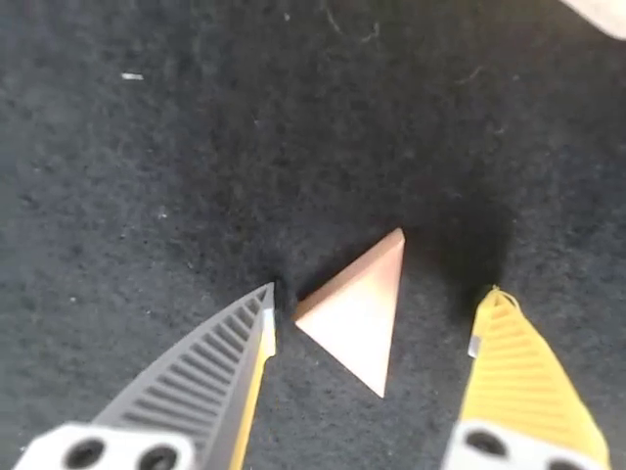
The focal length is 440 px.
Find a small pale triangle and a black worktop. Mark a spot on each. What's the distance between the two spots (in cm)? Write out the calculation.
Small pale triangle: at (354, 315), depth: about 12.2 cm
Black worktop: at (148, 147), depth: about 10.8 cm
Difference across the image: about 6.8 cm
Depth difference = 12.2 - 10.8 = 1.4 cm
Straight-line distance = sqrt(difference across the image^2 + depth difference^2) = sqrt(6.8^2 + 1.4^2) = 6.9 cm
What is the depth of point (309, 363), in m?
0.131
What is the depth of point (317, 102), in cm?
10.0
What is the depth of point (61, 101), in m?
0.105
